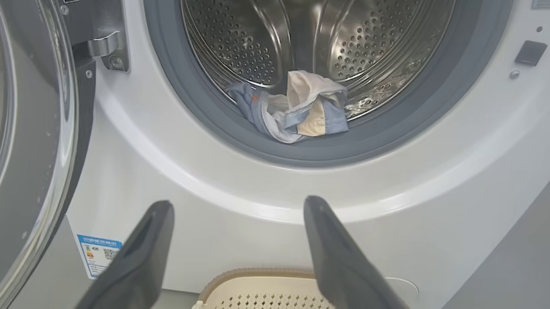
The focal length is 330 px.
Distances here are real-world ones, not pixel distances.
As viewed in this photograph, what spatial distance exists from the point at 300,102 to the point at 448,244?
263 millimetres

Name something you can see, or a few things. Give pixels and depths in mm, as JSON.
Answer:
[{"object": "grey gasket", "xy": [302, 153], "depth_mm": 398}]

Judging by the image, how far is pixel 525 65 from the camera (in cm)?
32.2

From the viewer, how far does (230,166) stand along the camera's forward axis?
0.400 meters

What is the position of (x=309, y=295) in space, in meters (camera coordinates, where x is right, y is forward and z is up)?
(0.048, 0.480, -0.203)

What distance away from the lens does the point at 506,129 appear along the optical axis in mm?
354

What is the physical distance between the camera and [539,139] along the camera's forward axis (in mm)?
352

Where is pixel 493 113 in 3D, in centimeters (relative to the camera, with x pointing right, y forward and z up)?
(22.1, 34.8, 4.2)

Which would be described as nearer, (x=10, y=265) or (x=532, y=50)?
(x=10, y=265)

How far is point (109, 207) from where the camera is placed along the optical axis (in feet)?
1.371

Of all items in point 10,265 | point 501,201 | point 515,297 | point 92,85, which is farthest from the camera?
point 515,297

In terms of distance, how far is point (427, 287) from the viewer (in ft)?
1.624

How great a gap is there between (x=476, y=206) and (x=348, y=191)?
146mm

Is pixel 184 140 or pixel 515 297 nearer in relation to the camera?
pixel 184 140

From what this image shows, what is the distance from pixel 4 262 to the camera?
7.64 inches

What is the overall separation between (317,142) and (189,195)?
169mm

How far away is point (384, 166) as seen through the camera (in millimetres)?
395

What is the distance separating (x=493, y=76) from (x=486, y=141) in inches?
2.73
